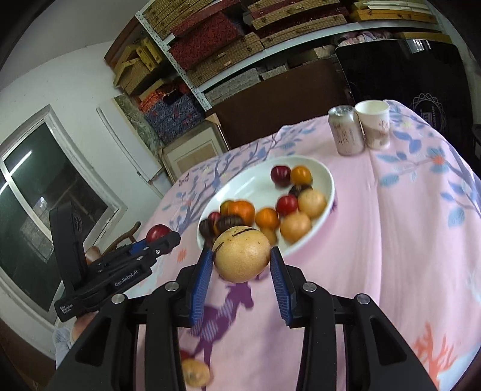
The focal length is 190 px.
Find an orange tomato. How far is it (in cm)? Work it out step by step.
Location: (266, 217)
Endpoints: (265, 228), (270, 208)
Span in pixels = √((270 − 265)² + (228 − 208)²) = 21 px
Real span ≈ 3.1 cm
Depth = focal length × real span / span in pixels = 190 × 3.1 / 21 = 28.0 cm
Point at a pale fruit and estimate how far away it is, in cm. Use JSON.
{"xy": [243, 249], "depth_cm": 11.3}
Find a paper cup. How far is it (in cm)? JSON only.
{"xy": [378, 118], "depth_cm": 23.2}
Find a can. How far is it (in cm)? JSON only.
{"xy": [344, 124], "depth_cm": 27.9}
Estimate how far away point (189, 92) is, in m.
1.160
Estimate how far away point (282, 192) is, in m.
0.346
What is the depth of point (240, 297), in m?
0.237
